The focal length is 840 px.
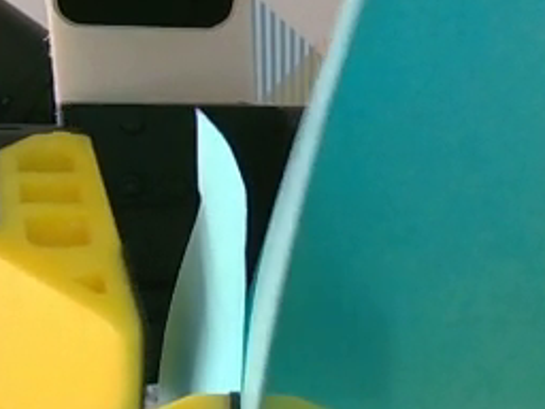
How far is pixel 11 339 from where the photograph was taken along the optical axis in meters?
0.13

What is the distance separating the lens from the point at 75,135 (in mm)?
170

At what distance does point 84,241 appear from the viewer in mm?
140

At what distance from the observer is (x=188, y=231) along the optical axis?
204 mm

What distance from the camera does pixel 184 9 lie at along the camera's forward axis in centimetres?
19.0

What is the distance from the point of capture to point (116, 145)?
0.631 ft

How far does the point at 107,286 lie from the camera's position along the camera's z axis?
5.05 inches
